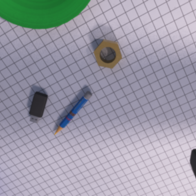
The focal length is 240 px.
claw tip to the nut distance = 19.8 centimeters
